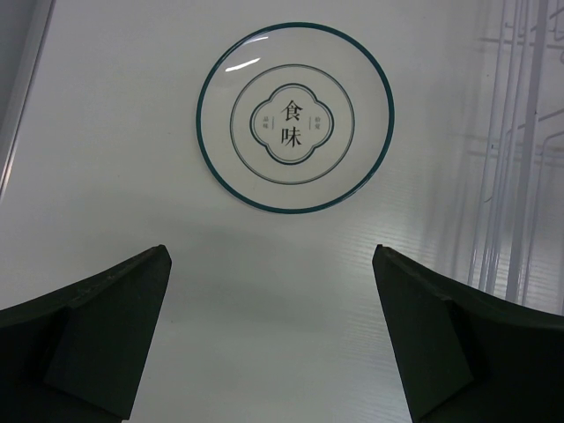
What is the distance between the camera and pixel (361, 280), in millimeters? A rough figure will do.
around 308 mm
I'd like to know the distance between pixel (361, 280) and pixel (415, 294). Answer in millimeters. A rough figure will do.
around 209 mm
Could you check which is nearer to the camera, pixel (13, 108) or pixel (415, 294)?
pixel (415, 294)
Say whether pixel (465, 115) is located less than 700 mm from the camera that shot this.
yes
How far back from the lens is pixel (480, 70), in millimeters? A rough figure will do.
around 319 mm
